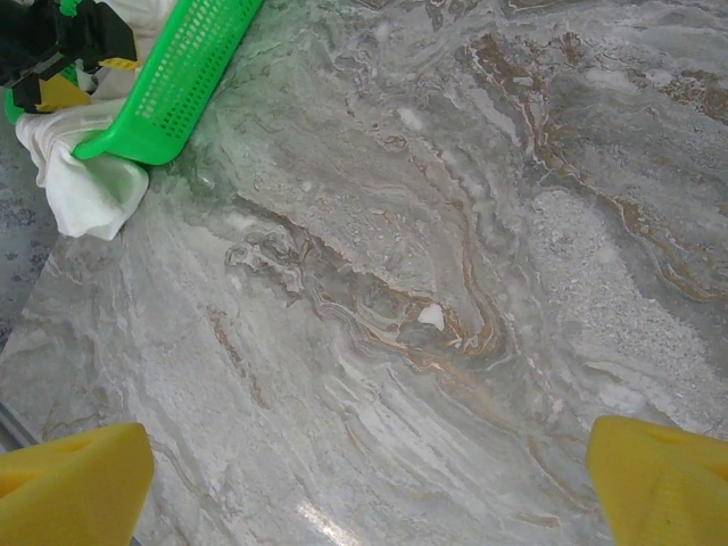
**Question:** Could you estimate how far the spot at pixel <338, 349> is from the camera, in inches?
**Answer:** Close to 14.3 in.

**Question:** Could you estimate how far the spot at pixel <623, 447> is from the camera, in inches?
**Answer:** Close to 3.2 in.

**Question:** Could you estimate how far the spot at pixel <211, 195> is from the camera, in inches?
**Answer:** Close to 18.8 in.

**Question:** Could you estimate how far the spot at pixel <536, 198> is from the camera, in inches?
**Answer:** Close to 12.9 in.

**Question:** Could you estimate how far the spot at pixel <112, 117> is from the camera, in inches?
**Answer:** Close to 17.9 in.

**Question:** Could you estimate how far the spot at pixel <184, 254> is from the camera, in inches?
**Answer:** Close to 18.6 in.

